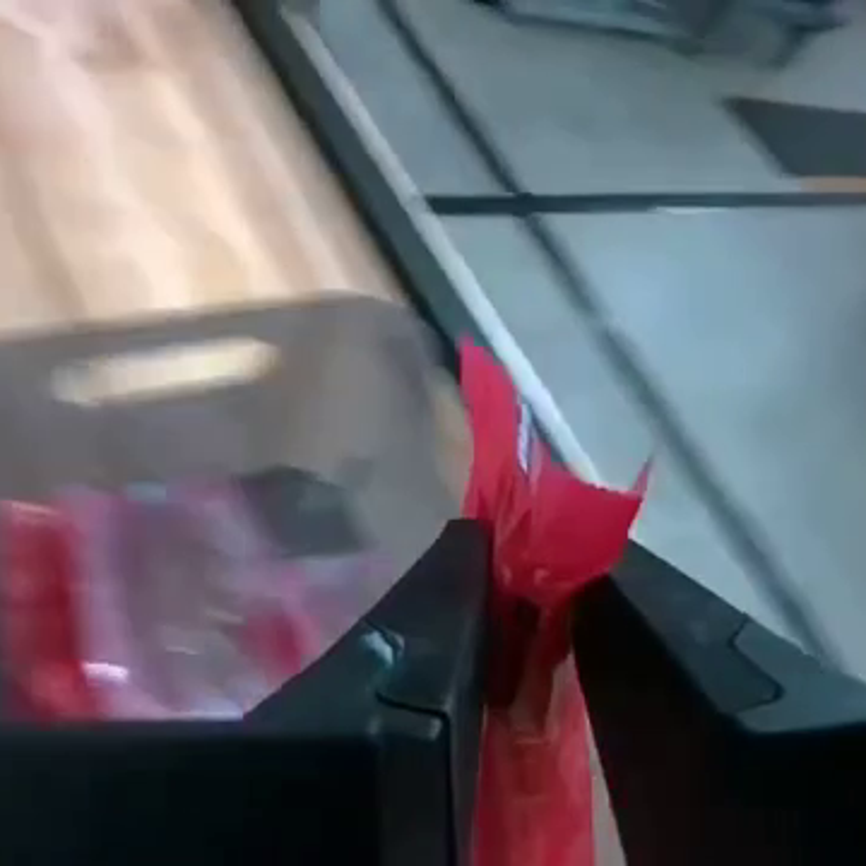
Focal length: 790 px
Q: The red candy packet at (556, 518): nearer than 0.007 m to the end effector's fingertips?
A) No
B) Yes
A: A) No
